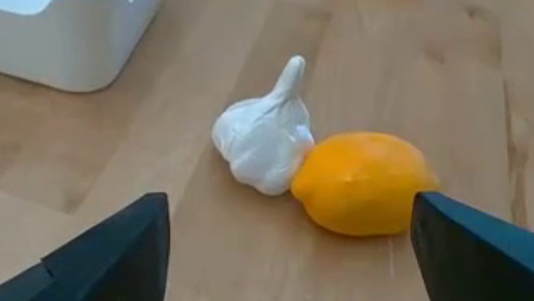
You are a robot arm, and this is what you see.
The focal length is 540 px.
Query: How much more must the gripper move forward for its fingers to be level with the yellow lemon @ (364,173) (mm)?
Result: 149 millimetres
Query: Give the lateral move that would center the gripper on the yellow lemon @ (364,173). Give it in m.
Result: 0.051 metres right
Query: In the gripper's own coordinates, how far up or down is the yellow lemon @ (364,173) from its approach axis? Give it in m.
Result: 0.056 metres down
